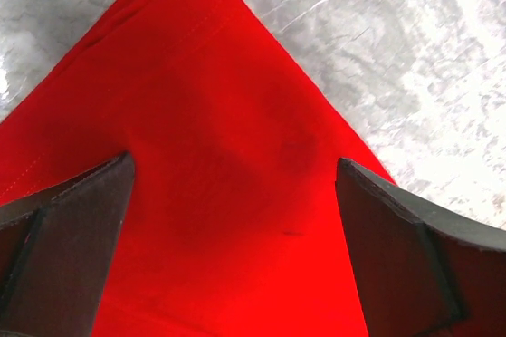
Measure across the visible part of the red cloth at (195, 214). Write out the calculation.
Real span ≈ 15.3 cm
Endpoints: (96, 319), (316, 88)
Span in the image = sqrt((316 - 96)^2 + (319 - 88)^2) = 319 px
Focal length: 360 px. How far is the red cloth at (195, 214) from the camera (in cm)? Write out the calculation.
Depth = focal length * real span / span in the image = 360 * 15.3 / 319 = 17.3 cm
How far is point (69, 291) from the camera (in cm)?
9.9
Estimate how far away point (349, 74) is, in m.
0.180
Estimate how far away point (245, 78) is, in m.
0.151
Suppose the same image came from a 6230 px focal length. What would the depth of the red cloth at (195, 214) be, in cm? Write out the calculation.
Depth = focal length * real span / span in the image = 6230 * 15.3 / 319 = 298.8 cm
